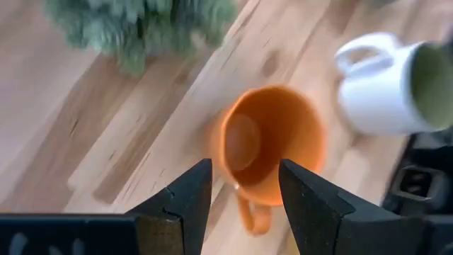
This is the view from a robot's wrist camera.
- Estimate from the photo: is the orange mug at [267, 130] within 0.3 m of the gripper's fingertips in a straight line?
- Yes
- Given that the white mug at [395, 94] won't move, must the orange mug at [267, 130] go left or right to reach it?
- Right
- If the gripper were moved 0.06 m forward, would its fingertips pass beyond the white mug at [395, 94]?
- No
